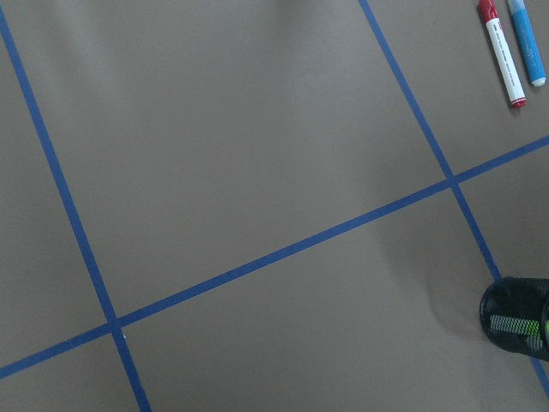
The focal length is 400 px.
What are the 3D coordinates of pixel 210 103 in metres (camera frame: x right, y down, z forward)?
(-0.071, -0.116, 0.445)

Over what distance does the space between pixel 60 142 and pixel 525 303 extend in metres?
0.504

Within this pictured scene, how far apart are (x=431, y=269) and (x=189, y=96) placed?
0.331m

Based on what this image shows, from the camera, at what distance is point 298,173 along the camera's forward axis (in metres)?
0.443

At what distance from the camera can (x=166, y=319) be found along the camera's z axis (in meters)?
0.408

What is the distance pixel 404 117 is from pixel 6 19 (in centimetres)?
46.0

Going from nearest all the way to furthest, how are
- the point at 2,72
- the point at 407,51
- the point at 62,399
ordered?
the point at 62,399 < the point at 2,72 < the point at 407,51

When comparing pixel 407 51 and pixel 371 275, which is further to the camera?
pixel 407 51

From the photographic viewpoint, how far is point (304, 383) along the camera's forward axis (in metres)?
0.413

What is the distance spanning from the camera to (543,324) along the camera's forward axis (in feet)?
1.197

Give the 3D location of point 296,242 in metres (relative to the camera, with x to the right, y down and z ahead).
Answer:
(0.024, 0.038, 0.432)

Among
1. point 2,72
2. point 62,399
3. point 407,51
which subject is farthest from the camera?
point 407,51

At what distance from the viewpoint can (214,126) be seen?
17.37 inches

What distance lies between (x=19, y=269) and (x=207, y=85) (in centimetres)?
27.4

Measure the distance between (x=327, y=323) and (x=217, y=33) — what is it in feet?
1.136

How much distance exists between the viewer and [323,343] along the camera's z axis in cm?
42.1

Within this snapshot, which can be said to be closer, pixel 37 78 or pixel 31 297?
pixel 31 297

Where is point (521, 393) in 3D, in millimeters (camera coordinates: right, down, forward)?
(272, 204, 434)

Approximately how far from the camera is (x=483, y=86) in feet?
1.581

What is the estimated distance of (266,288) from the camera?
42.2 cm

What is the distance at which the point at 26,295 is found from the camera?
398mm

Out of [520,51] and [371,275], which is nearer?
[371,275]

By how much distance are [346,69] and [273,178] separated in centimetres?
15.8
